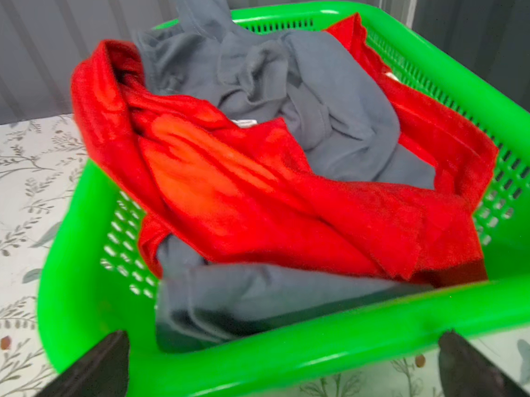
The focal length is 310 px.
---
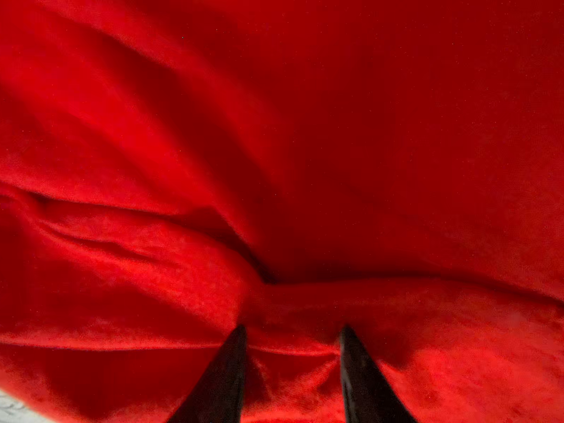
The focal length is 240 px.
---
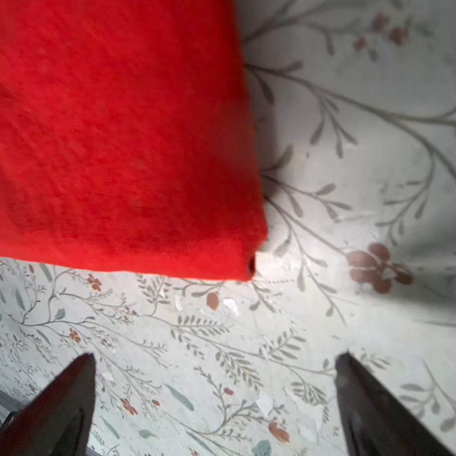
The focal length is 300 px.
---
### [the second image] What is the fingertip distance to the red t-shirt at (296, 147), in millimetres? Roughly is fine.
approx. 71 mm

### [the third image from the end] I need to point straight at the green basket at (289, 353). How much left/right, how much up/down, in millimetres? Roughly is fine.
3 mm right, then 14 mm down

